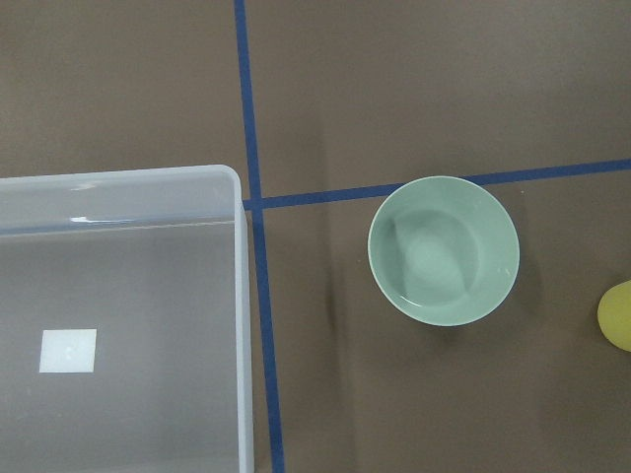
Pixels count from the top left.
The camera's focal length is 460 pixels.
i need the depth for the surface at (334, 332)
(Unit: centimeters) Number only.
38.4
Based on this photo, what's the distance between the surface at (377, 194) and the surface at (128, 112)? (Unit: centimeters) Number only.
23.4
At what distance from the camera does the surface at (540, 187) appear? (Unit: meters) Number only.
0.412
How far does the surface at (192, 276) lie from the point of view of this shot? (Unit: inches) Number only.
15.2
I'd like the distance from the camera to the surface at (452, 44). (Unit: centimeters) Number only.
43.5
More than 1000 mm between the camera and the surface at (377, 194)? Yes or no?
No.
